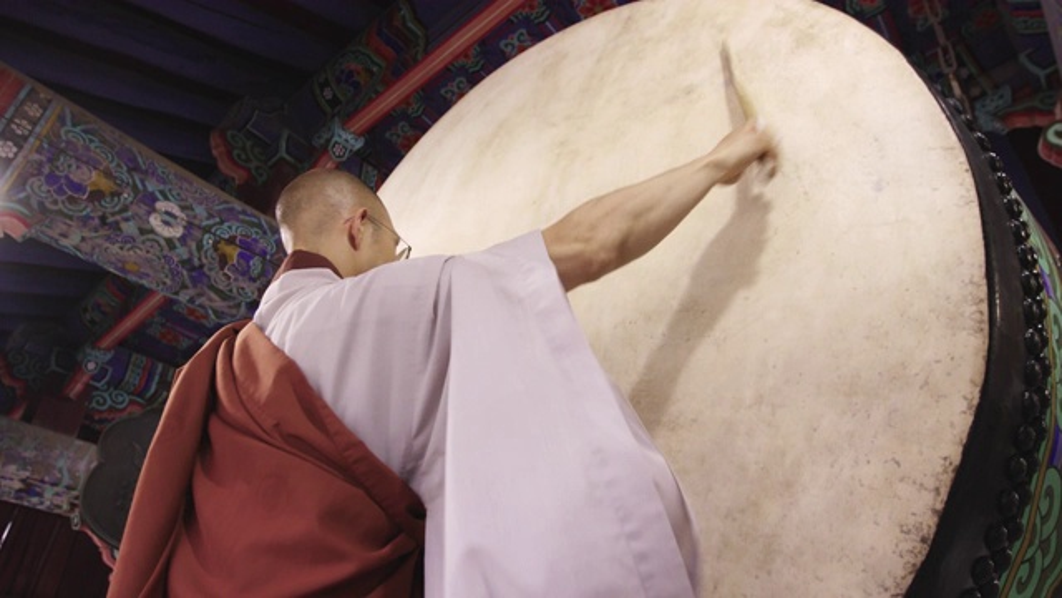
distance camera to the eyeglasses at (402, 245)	208.9 centimetres
